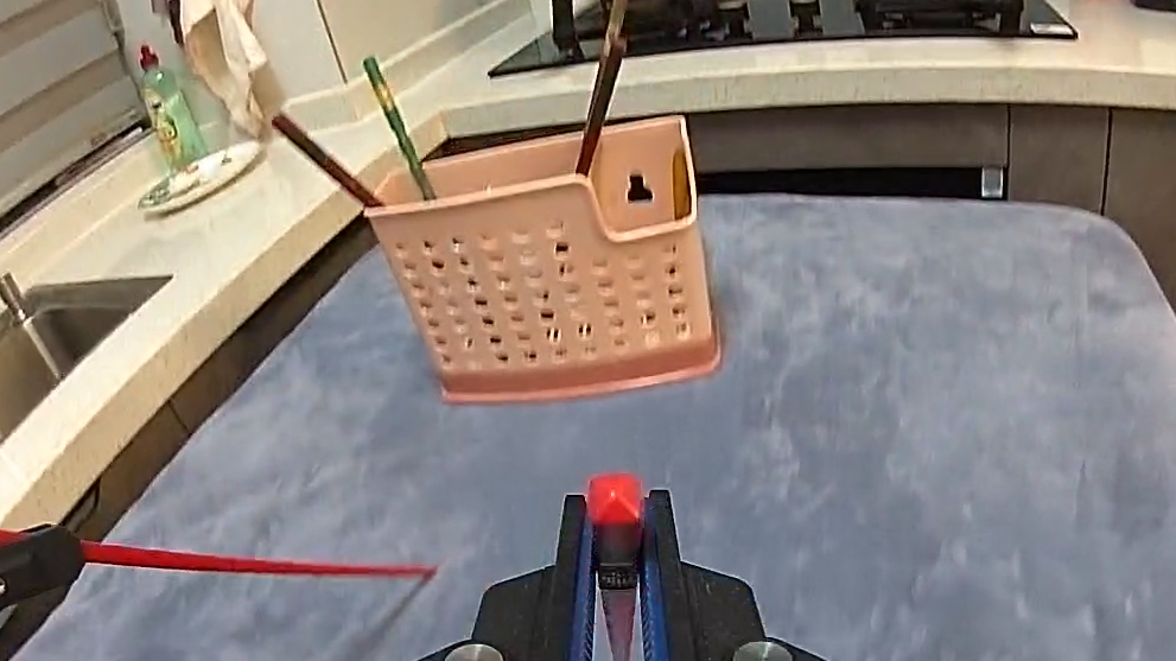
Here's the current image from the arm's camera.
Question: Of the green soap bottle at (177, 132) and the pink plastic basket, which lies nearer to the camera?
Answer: The pink plastic basket

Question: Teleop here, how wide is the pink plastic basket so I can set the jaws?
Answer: 0.181 meters

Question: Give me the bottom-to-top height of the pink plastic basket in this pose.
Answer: 0.143 meters

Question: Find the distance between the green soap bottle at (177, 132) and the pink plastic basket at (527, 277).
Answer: 0.927 meters

